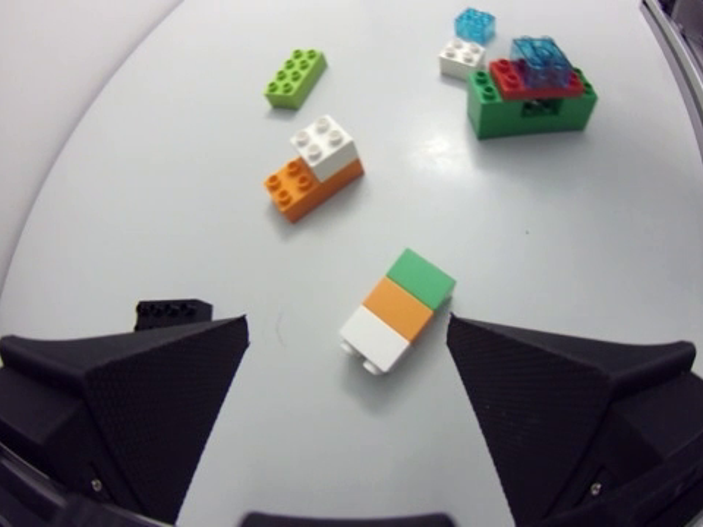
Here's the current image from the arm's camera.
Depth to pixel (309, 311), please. about 206 millimetres
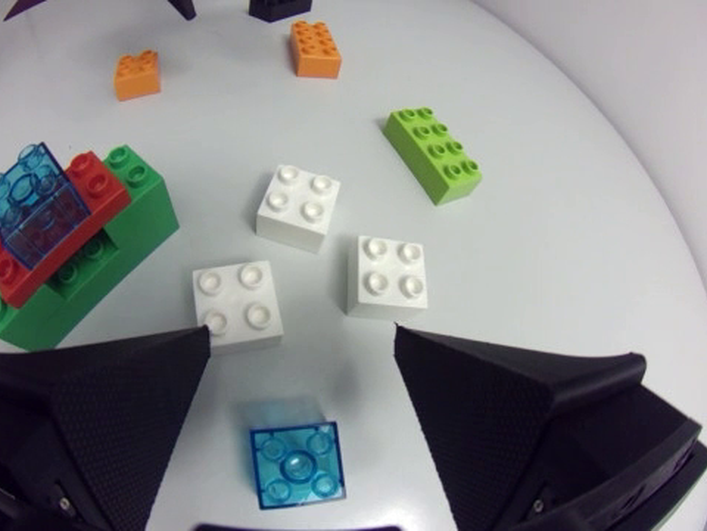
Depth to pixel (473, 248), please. about 187 millimetres
